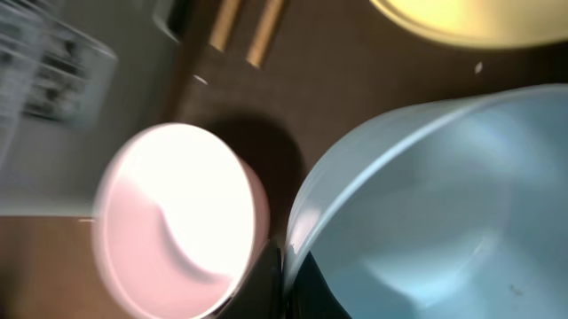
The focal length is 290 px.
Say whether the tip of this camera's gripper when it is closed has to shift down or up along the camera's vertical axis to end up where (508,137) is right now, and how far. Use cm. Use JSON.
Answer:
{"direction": "up", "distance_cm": 4.3}

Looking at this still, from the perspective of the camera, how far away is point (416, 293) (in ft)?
0.426

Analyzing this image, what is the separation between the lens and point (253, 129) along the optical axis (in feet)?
0.708

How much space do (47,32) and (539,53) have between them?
28.2 centimetres

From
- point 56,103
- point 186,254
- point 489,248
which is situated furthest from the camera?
point 186,254

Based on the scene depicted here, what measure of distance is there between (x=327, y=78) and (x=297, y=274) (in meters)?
0.154

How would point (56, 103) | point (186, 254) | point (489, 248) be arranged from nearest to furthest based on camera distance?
point (489, 248) < point (56, 103) < point (186, 254)

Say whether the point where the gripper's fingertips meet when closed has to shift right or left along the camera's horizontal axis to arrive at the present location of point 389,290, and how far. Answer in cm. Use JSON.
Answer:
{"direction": "right", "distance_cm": 4.9}

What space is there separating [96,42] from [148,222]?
0.433 ft

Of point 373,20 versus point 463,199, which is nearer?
point 463,199

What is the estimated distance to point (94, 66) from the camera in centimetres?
19.6

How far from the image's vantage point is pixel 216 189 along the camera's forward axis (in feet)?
0.691

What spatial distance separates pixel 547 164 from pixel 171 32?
25.1 cm

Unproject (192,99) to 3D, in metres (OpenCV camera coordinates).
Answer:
(-0.075, -0.049, 0.240)

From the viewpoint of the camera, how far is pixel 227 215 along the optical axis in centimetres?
20.9

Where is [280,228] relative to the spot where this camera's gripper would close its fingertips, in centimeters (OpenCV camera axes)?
(-0.1, 1.3, 10.2)

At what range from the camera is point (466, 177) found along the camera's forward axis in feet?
0.405

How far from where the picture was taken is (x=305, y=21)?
0.699 feet

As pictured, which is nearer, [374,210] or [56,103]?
[374,210]

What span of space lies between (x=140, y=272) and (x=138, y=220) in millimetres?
38

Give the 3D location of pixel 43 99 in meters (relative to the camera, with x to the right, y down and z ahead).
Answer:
(-0.149, -0.037, 0.178)

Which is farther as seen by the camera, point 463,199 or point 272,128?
point 272,128

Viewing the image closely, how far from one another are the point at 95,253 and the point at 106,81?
160 mm

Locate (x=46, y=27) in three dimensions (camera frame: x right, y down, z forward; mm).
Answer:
(-139, -77, 169)

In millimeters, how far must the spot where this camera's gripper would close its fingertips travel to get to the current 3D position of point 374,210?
56

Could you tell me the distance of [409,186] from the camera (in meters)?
0.128

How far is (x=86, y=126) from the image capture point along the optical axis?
203 millimetres
